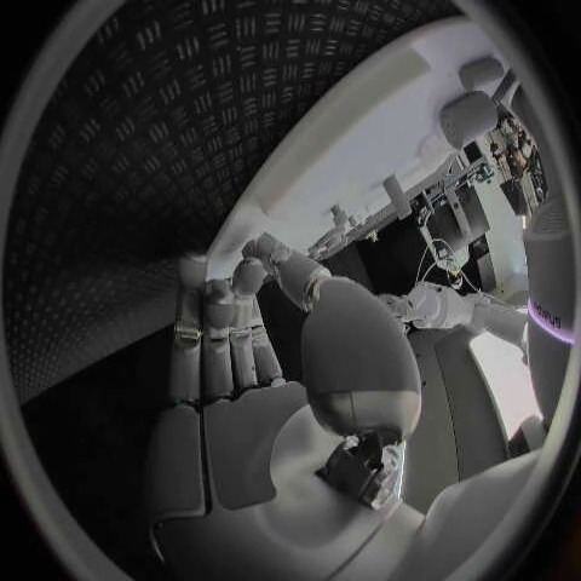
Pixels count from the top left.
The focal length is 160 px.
Along the camera's viewing axis, the spot at pixel x=356, y=187 is 11.8 centimetres out.
By my estimate, the spot at pixel x=150, y=206 is 5.6 centimetres from the camera.
The spot at pixel x=254, y=154 lies at roughly 7.1 centimetres from the camera.
From where the picture was taken, the spot at pixel x=329, y=206 is about 12.7 centimetres away.
